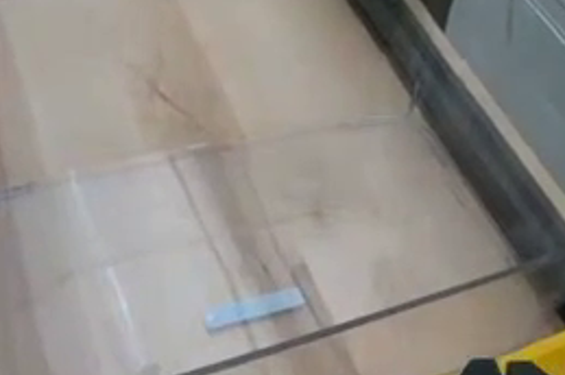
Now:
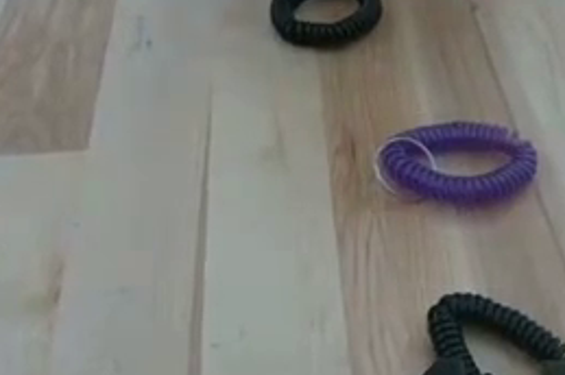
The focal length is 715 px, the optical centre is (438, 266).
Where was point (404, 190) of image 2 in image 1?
out of view
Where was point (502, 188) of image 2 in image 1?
out of view
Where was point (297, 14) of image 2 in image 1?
out of view
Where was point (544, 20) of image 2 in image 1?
out of view
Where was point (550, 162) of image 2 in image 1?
out of view
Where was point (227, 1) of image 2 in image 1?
out of view
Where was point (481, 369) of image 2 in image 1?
out of view
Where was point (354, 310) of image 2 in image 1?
out of view
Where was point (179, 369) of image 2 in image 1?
out of view
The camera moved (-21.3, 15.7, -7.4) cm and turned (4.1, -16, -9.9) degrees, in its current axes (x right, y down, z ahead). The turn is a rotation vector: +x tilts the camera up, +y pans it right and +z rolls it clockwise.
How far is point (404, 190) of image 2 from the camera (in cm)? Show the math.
In image 1: out of view, so can't triangulate
Estimated depth ~ 26.0 cm
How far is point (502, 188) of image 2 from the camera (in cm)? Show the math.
In image 1: out of view, so can't triangulate
Estimated depth ~ 25.9 cm
